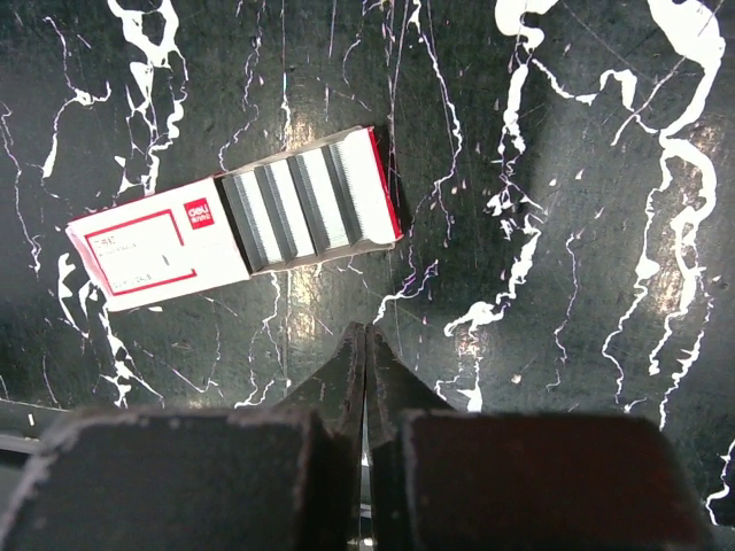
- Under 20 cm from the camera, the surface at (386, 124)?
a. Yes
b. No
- a
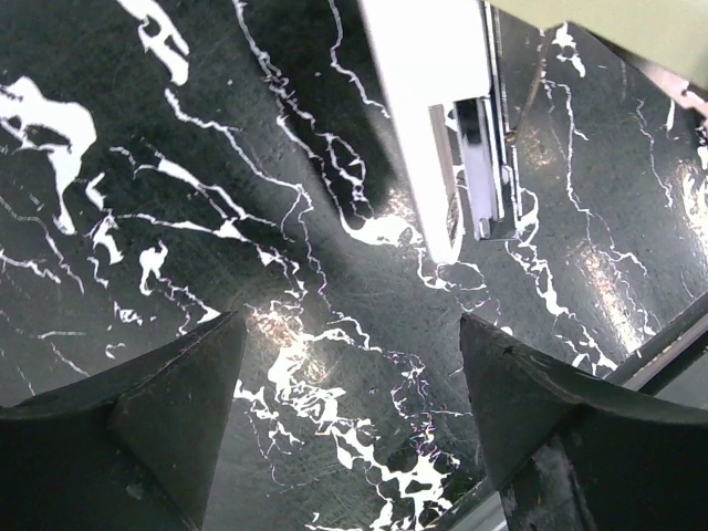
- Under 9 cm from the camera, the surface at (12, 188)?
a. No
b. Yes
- a
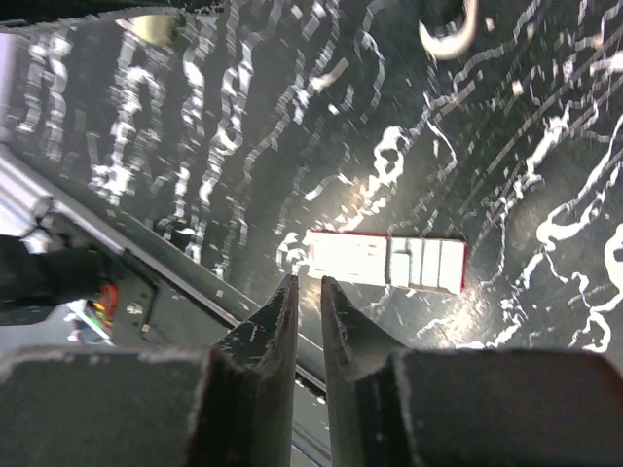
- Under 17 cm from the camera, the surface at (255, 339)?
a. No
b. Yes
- b
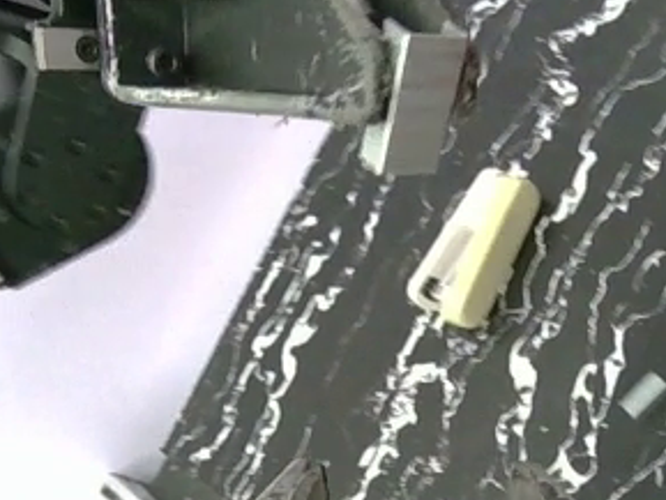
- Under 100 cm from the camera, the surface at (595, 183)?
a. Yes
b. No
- a
